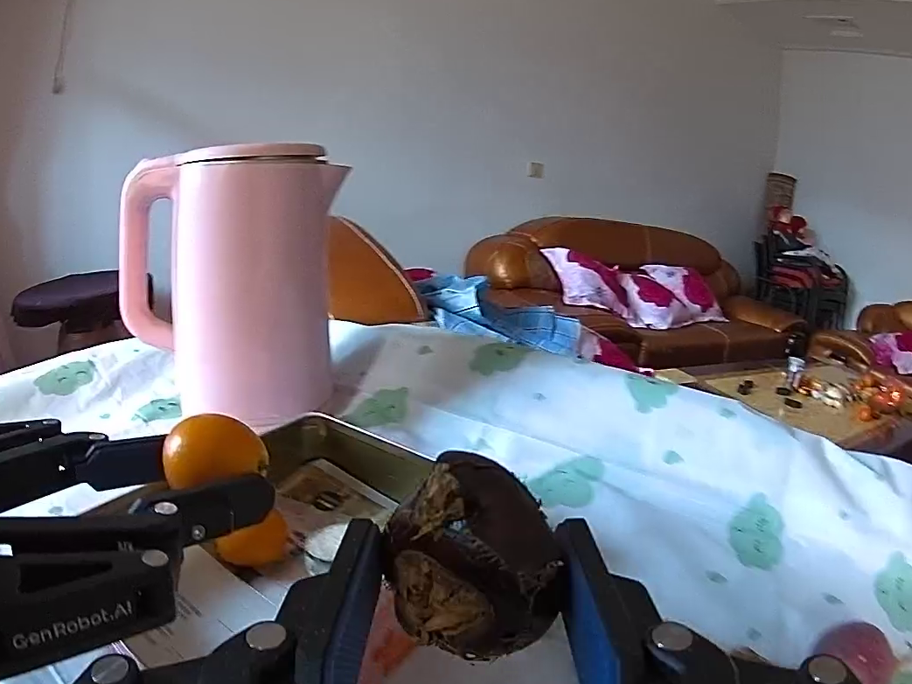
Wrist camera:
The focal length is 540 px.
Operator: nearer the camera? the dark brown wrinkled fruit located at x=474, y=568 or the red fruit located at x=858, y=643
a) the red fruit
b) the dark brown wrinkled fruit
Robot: b) the dark brown wrinkled fruit
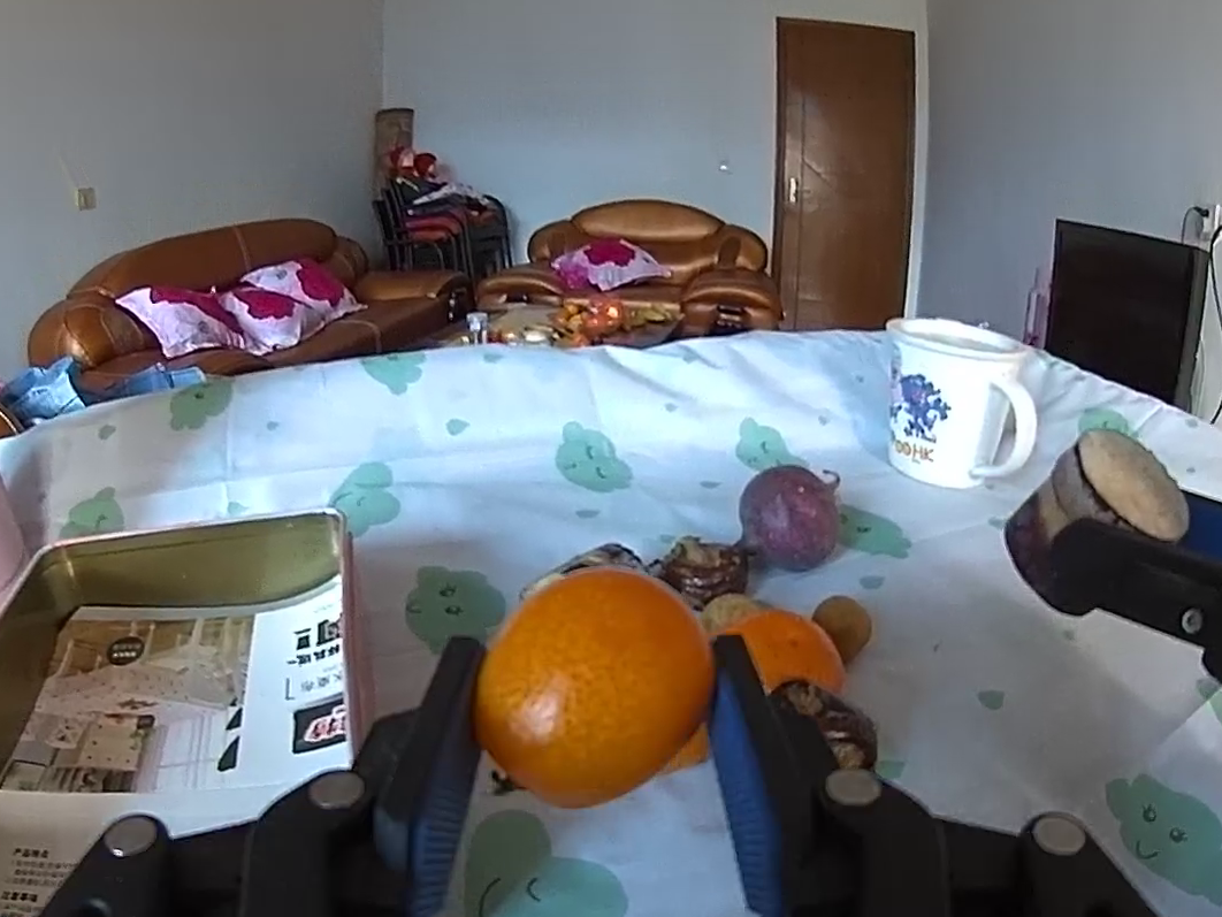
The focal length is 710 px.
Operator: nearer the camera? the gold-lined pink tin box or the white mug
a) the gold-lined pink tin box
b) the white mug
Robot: a) the gold-lined pink tin box
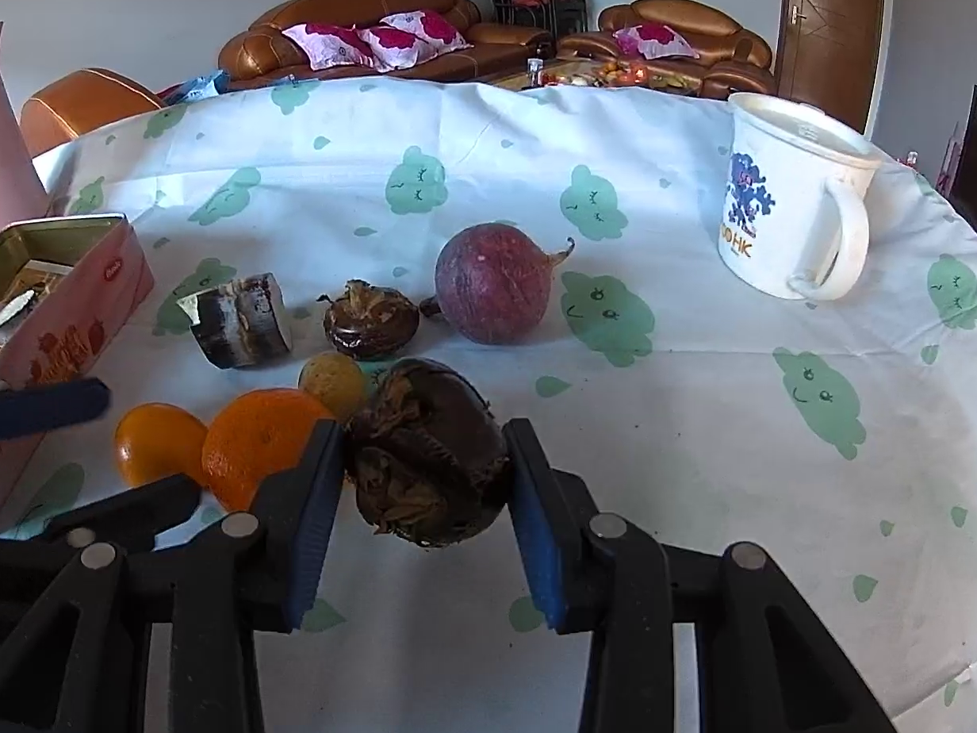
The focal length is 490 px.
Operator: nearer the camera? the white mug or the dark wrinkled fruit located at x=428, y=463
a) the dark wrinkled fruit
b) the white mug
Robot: a) the dark wrinkled fruit
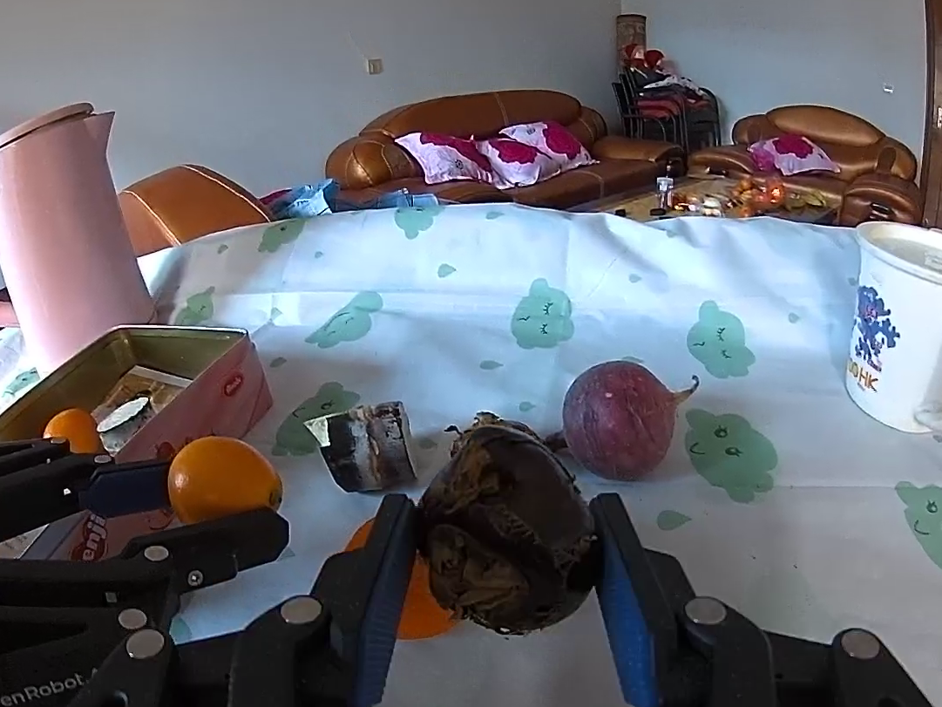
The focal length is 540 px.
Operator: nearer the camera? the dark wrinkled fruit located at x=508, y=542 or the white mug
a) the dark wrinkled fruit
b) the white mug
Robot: a) the dark wrinkled fruit
